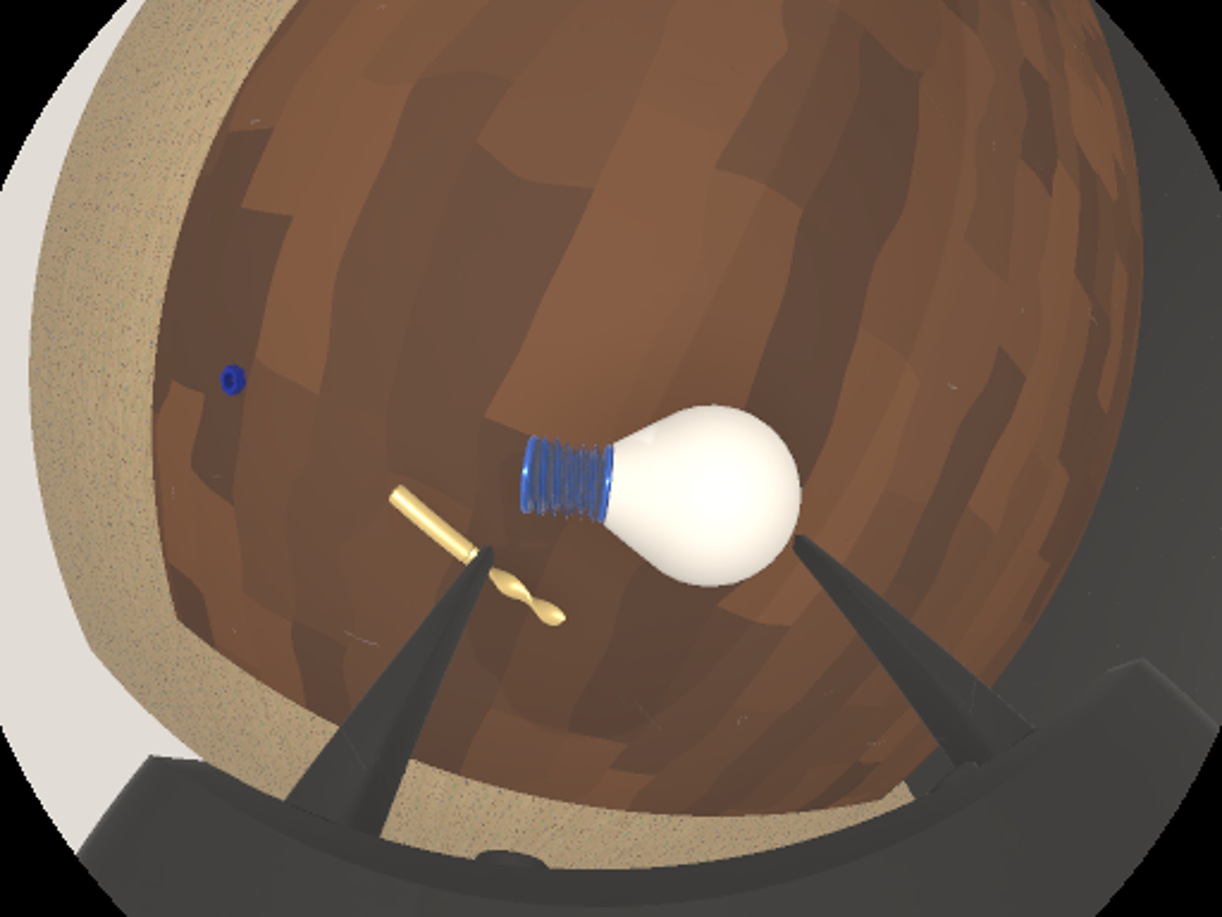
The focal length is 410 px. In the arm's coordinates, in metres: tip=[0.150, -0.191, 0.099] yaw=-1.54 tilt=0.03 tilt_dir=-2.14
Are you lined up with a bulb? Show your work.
Bulb: at (679, 493)
Where the gripper would land: (643, 530)
Gap right in the picture ≈ 0.009 m
Gap up in the picture ≈ 0.012 m
Picture right, in the arm's axes = (cos(yaw), sin(yaw)) = (cos(-1.54), sin(-1.54)) = (0.031, -1.000)
Picture up, in the arm's axes = (-sin(yaw), cos(yaw)) = (1.000, 0.031)
Move = gap right × picture right + gap up × picture up = 0.009 × (0.031, -1.000) + 0.012 × (1.000, 0.031) = (0.012, -0.009) m
Goal = tip + move = (0.150, -0.191) + (0.012, -0.009) = (0.162, -0.200) m
Length of the move = √(0.012² + (-0.009)²) = 0.015 m
Lined up (within 0.02 m)? 0.015 < 0.02, so yes
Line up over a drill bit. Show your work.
Drill bit: at (466, 550)
Where the gripper would land: (643, 530)
Gap right in the picture ≈ -0.068 m
Gap up in the picture ≈ -0.028 m
Picture right, in the arm's axes = (cos(yaw), sin(yaw)) = (cos(-1.54), sin(-1.54)) = (0.031, -1.000)
Picture up, in the arm's axes = (-sin(yaw), cos(yaw)) = (1.000, 0.031)
Move = gap right × picture right + gap up × picture up = -0.068 × (0.031, -1.000) + (-0.028) × (1.000, 0.031) = (-0.030, 0.067) m
Goal = tip + move = (0.150, -0.191) + (-0.030, 0.067) = (0.120, -0.124) m
Length of the move = √((-0.030)² + 0.067²) = 0.073 m
Lined up before moving (within 0.02 m)? 0.073 ≥ 0.02, so no
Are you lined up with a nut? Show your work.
Nut: at (230, 380)
Where the gripper would land: (643, 530)
Gap right in the picture ≈ -0.192 m
Gap up in the picture ≈ 0.053 m
Picture right, in the arm's axes = (cos(yaw), sin(yaw)) = (cos(-1.54), sin(-1.54)) = (0.031, -1.000)
Picture up, in the arm's axes = (-sin(yaw), cos(yaw)) = (1.000, 0.031)
Move = gap right × picture right + gap up × picture up = -0.192 × (0.031, -1.000) + 0.053 × (1.000, 0.031) = (0.047, 0.194) m
Goal = tip + move = (0.150, -0.191) + (0.047, 0.194) = (0.197, 0.003) m
Length of the move = √(0.047² + 0.194²) = 0.200 m
Lined up (within 0.02 m)? 0.200 ≥ 0.02, so no
